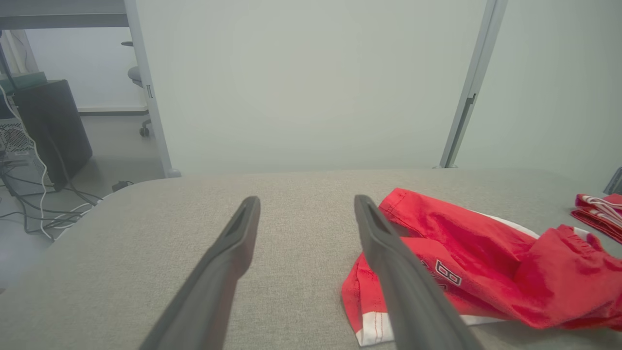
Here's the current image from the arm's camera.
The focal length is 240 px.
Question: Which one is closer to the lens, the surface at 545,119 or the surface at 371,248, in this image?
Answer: The surface at 371,248.

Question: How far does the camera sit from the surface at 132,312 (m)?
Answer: 0.221 m.

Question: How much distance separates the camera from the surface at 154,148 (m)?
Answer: 1.720 m.

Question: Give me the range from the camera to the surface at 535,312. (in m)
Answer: 0.197 m.

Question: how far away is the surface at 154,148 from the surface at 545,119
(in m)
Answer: 2.203 m.

